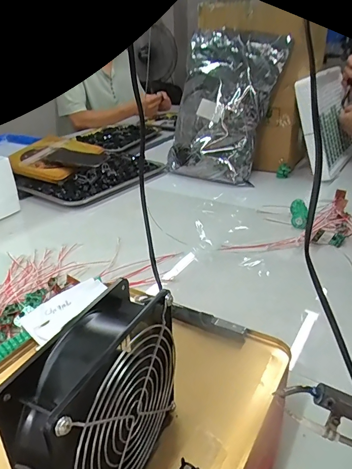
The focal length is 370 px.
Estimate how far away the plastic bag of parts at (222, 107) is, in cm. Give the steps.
Endpoints: (246, 31), (215, 182)
True size ≈ 38.6 cm
Apparent size = √((246 - 215)² + (182 - 31)²) = 154 px
Depth = focal length × true size / apparent size = 370 × 38.6 / 154 = 92.7 cm
